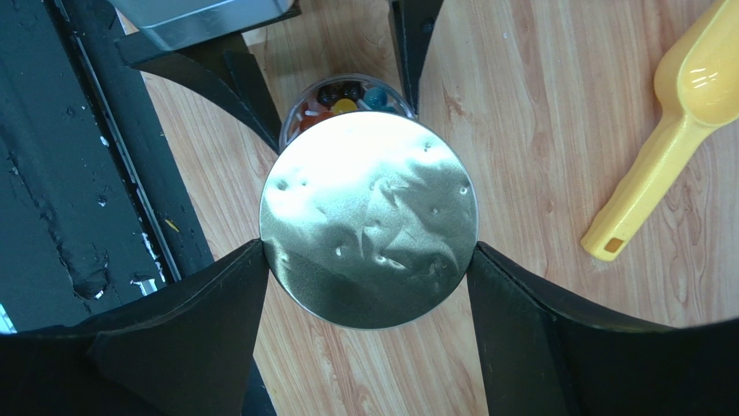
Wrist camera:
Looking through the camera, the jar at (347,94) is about 0.202 meters away.
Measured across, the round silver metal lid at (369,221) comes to 0.078 meters.
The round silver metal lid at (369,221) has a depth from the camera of 0.133 meters.
